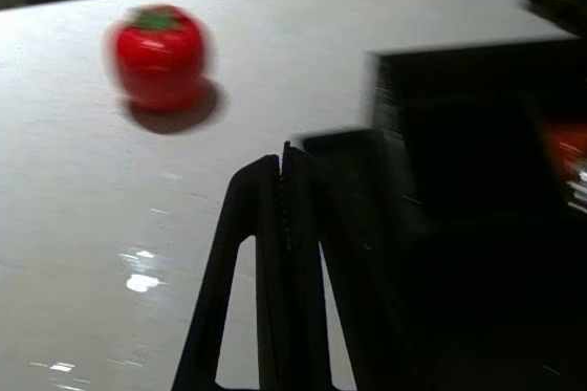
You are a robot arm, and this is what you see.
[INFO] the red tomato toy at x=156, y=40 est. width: 2.6 in
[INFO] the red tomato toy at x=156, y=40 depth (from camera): 18.9 in
